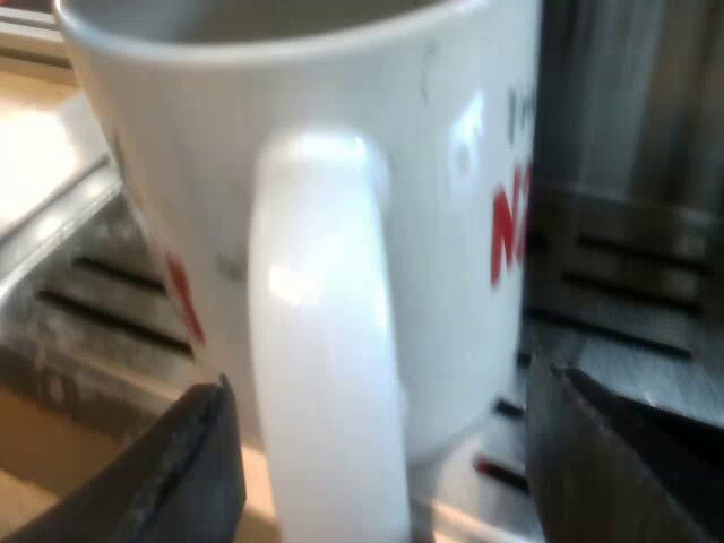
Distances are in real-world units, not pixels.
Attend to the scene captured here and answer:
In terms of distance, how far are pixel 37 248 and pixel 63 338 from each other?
1.96 inches

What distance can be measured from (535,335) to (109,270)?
129mm

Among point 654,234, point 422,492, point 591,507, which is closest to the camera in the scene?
point 591,507

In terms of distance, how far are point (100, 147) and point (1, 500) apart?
152mm

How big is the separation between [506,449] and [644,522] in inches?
2.95

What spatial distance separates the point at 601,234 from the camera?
0.20 m

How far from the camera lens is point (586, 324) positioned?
0.18m

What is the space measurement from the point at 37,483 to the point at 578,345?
0.14 m

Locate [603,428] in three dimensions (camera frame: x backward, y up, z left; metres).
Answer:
(-0.091, -0.019, -0.030)

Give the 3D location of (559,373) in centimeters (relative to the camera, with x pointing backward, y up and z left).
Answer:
(-10.8, -1.4, -2.9)

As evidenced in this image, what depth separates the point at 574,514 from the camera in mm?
100

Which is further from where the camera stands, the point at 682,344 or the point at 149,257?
the point at 149,257

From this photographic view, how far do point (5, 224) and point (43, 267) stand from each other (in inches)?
1.64

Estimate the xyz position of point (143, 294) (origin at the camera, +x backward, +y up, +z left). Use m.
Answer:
(-0.203, -0.003, 0.067)

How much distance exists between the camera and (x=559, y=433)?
0.342ft

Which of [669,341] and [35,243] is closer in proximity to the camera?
[669,341]

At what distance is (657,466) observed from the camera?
3.29 inches

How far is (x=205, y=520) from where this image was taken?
0.313 ft

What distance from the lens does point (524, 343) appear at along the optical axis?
177mm

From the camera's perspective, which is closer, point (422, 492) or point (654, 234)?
point (422, 492)

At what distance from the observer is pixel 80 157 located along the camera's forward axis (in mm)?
276

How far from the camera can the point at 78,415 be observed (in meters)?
0.17

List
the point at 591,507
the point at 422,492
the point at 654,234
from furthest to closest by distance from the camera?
the point at 654,234
the point at 422,492
the point at 591,507
